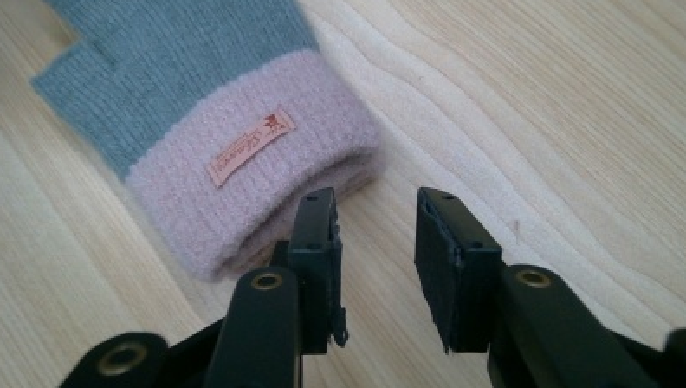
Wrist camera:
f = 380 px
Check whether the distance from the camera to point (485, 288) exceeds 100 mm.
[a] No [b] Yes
a
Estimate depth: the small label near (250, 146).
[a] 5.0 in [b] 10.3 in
a
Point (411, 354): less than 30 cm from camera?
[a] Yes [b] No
a
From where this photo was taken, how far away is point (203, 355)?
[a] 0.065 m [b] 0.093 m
a
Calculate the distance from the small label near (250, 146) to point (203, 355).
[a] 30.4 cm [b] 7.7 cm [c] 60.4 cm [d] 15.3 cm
b
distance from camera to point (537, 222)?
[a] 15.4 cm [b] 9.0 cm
a
